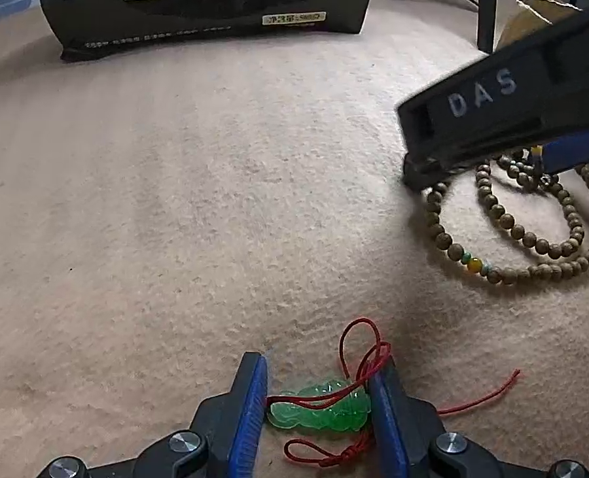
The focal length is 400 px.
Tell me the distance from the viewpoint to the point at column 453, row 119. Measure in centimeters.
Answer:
The point at column 453, row 119 lies at roughly 10.4 centimeters from the camera.
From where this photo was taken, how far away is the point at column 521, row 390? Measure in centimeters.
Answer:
The z-distance from the camera to the point at column 521, row 390 is 11.7 centimeters.
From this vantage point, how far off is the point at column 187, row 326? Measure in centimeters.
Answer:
The point at column 187, row 326 appears at a camera distance of 12.8 centimeters.
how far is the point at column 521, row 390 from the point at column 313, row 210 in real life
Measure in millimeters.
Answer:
The real-world distance between the point at column 313, row 210 and the point at column 521, row 390 is approximately 105 millimeters.
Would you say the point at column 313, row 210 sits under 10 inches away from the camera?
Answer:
yes
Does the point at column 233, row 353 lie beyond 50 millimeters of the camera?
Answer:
yes
